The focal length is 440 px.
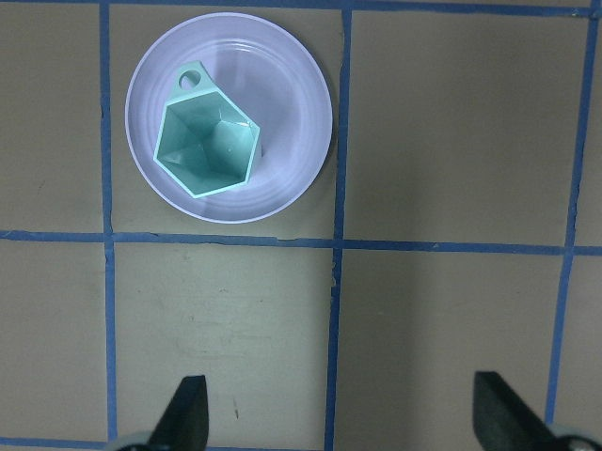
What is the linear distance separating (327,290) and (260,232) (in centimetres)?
9.4

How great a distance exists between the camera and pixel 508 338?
0.466 meters

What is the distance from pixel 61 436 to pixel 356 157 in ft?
1.473

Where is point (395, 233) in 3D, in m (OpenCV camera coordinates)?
(0.096, 0.006, 0.454)

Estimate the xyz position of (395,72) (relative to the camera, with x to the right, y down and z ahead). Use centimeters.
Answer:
(9.1, -15.4, 43.4)

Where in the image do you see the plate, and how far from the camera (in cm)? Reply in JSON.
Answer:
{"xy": [293, 113], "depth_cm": 43.6}

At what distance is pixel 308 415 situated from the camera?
479mm

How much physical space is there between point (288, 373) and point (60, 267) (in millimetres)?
268

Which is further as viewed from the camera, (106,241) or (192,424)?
(106,241)

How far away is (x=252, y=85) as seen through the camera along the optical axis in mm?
434

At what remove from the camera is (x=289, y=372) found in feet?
1.553

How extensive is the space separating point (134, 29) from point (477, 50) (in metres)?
0.341

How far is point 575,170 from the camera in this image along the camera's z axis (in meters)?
0.443

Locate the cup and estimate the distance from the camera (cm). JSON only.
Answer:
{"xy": [205, 145], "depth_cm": 43.8}

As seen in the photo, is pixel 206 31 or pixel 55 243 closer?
pixel 206 31

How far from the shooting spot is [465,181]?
0.446m

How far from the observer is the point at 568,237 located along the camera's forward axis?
45.2 centimetres

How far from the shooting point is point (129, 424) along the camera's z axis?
484 millimetres

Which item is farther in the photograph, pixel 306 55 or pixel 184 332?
pixel 184 332
